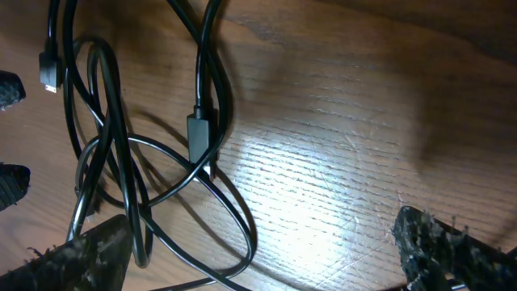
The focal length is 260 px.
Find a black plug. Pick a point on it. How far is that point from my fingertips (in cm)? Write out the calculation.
Where the fingertips would meet: pixel (255, 240), depth ≈ 9.5 cm
Black plug: pixel (51, 68), depth ≈ 16.1 cm
Ahead = object depth - fingertip depth = 16.1 - 9.5 = 6.6 cm
Right of the fingertips ≈ -12.7 cm
Down from the fingertips ≈ -8.2 cm
Distance = sqrt(ahead^2 + right^2 + down^2) = sqrt(6.6^2 + (-12.7)^2 + (-8.2)^2) = 16.5 cm
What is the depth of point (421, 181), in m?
0.111
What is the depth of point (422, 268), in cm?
8.2
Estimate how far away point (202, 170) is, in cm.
14.7
